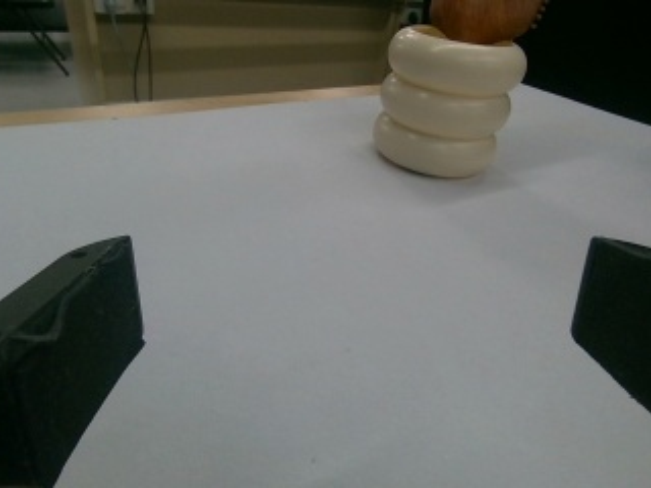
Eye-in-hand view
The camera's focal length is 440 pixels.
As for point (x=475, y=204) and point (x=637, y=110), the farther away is point (x=637, y=110).
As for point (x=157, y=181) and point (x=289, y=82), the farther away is point (x=289, y=82).
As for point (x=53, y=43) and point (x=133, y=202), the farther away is point (x=53, y=43).
